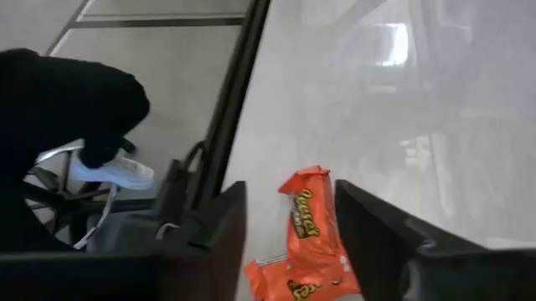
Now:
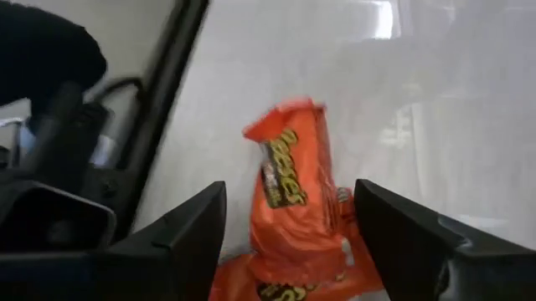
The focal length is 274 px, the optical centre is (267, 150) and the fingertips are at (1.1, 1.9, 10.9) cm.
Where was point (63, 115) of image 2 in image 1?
[172, 178]
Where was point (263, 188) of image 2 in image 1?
[293, 225]
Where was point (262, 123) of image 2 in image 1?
[289, 182]
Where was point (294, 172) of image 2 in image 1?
[311, 216]
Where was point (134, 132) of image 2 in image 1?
[202, 182]
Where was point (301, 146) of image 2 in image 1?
[314, 199]
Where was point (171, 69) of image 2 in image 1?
[223, 140]
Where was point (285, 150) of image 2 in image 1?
[304, 202]
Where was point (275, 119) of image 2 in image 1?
[297, 180]
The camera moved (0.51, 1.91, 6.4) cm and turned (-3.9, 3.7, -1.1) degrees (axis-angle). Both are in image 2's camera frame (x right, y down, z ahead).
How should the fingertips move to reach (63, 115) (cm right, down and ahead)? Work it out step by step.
Same point in image 1: (172, 178)
Lens distortion: small
Corrected for the turn = (172, 178) rotated by (3.9, -3.7, 1.1) degrees = (152, 158)
Shift in x = 152 - 63 = 89 px
Pixels from centre = 152 - 267 = -115 px
Depth = (focal length × move right - pixels from centre × move ahead) / shift = (274 × 0.51 - (-115) × 6.4) / 89 = (139.74 - (-736)) / 89 = 875.74 / 89 = 9.8 cm
Right of the camera = (x - centre x) × depth / focal length = (63 - 267) × 9.8 / 274 = -7.3 cm
Down from the camera = (y - centre y) × depth / focal length = (115 - 150) × 9.8 / 274 = -1.3 cm
Offset = (right, down, depth) - fingertips = (-7.3, -1.3, 9.8) - (1.1, 1.9, 10.9) = (-8.4, -3.2, -1.1) cm
Is that point where the fingertips would close? no
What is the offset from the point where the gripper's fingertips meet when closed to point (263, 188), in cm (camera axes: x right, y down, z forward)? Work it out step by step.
Same point in image 1: (293, 225)
Lens distortion: small, but the shift is too small to rely on once the turn is undone
Estimated depth ≈ 9.1 cm
Right of the camera = (x - centre x) × depth / focal length = (263 - 267) × 9.1 / 274 = -0.1 cm
Down from the camera = (y - centre y) × depth / focal length = (188 - 150) × 9.1 / 274 = 1.3 cm
Offset = (right, down, depth) - fingertips = (-0.1, 1.3, 9.1) - (1.1, 1.9, 10.9) = (-1.2, -0.6, -1.8) cm
Is that point where the fingertips would close? maybe
